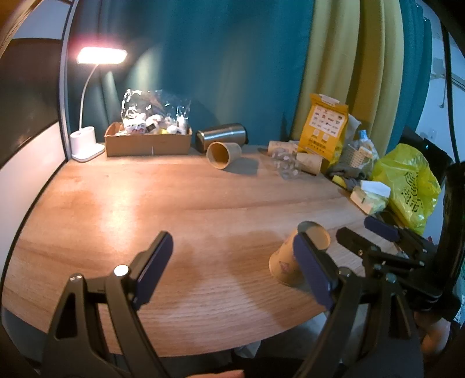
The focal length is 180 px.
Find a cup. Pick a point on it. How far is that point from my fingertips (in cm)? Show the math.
Where the fingertips would meet: pixel (231, 236), depth: about 13.1 cm
Cup: pixel (221, 154), depth: about 49.2 cm
Ahead = object depth - fingertip depth = 49.2 - 13.1 = 36.1 cm
Right of the fingertips: about -2.7 cm
Down from the fingertips: about -13.5 cm
Straight-line distance = sqrt(ahead^2 + right^2 + down^2) = sqrt(36.1^2 + (-2.7)^2 + (-13.5)^2) = 38.6 cm
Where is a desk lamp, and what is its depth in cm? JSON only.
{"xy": [84, 146], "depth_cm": 37.6}
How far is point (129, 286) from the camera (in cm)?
6.3
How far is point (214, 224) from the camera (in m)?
0.30
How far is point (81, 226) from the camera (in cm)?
22.4
